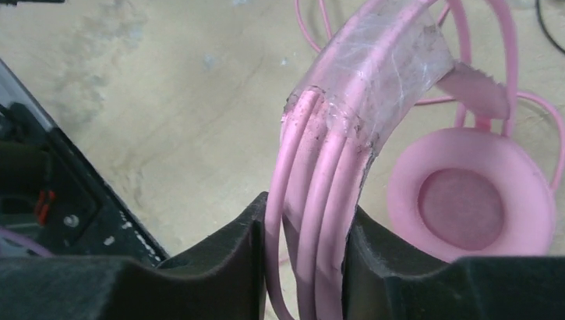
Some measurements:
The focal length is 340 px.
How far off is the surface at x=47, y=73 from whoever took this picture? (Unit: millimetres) 450
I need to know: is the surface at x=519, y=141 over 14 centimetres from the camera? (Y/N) Y.
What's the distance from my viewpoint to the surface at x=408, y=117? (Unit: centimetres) 27.7
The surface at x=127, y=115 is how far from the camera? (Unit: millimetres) 393
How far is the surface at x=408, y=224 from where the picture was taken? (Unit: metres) 0.230
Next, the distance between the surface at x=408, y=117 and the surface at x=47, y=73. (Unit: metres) 0.445
